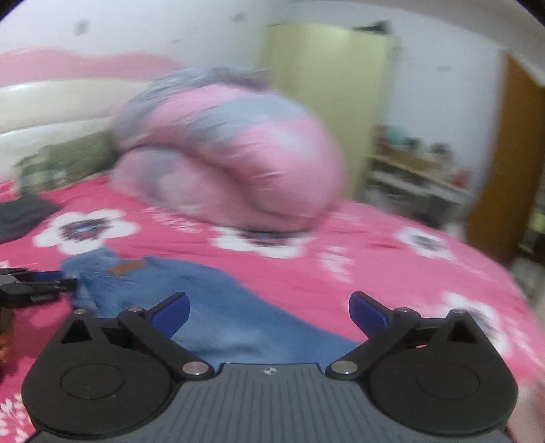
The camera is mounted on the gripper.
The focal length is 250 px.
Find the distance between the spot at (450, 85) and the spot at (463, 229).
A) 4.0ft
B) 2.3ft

A

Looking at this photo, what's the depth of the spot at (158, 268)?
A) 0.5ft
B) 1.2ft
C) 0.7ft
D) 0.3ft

B

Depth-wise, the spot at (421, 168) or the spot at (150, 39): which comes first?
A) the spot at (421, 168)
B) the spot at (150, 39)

B

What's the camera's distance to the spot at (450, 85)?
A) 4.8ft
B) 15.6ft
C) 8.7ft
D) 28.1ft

A

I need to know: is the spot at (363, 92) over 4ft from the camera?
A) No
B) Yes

B

